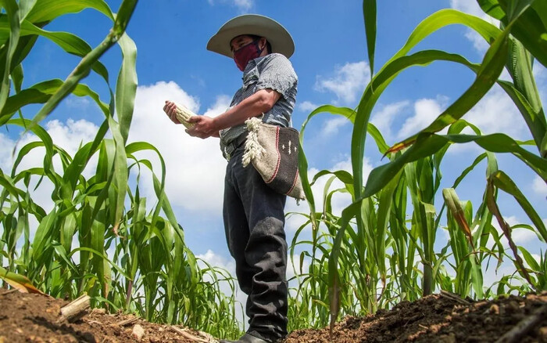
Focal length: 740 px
[INFO] the white cowboy hat vs the green corn leaf located at (403,64) closest: The green corn leaf.
[INFO] object length the white cowboy hat: 0.35 metres.
